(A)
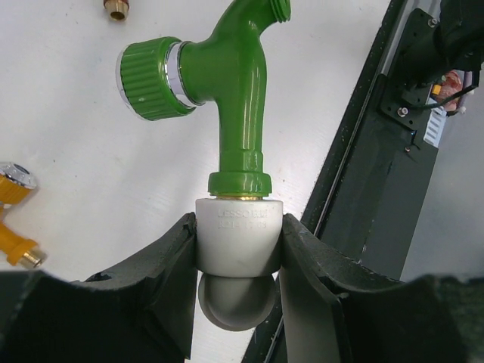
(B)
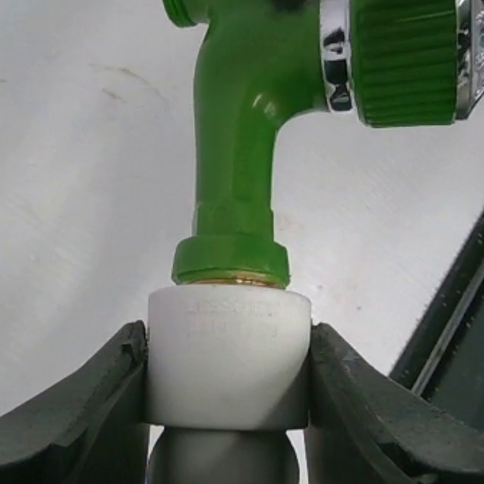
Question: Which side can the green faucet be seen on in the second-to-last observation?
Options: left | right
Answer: left

